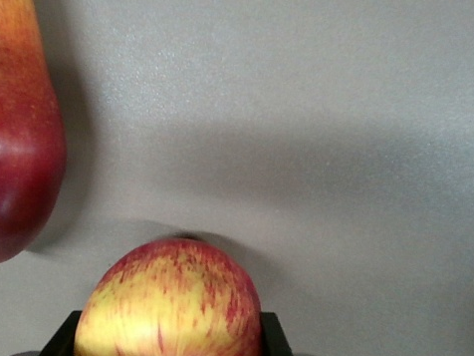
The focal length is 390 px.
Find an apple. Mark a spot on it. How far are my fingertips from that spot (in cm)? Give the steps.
Where the fingertips would meet: at (173, 341), depth ≈ 16.4 cm
Apple: at (168, 345), depth ≈ 11.8 cm
Ahead = object depth − fingertip depth = 11.8 − 16.4 = -4.6 cm
Right of the fingertips ≈ 0.2 cm
Down from the fingertips ≈ -1.6 cm
Straight-line distance = √(ahead² + right² + down²) = √((-4.6)² + 0.2² + (-1.6)²) = 4.9 cm
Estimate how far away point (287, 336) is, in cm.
18.0
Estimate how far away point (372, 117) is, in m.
0.157
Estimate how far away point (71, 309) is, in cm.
19.1
